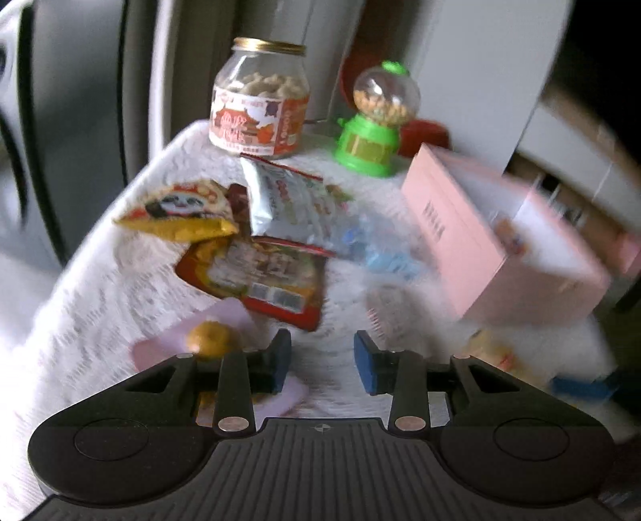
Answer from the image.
Operator: I need to know which is nearer the camera, the surface at (121, 99) or the red snack bag located at (261, 276).
Robot: the red snack bag located at (261, 276)
Operator: I'm trying to tell which is farther from the camera, the surface at (296, 327) or the white bag located at (289, 196).
Robot: the white bag located at (289, 196)
Operator: Camera distance of the panda bag located at (180, 211)?
Robot: 18.1 cm
Operator: From the panda bag located at (180, 211), how far is the red snack bag located at (261, 276)?
Robot: 7.0 cm
Operator: From the viewpoint of this shot, is the surface at (395, 160) under 26 cm away?
Robot: no
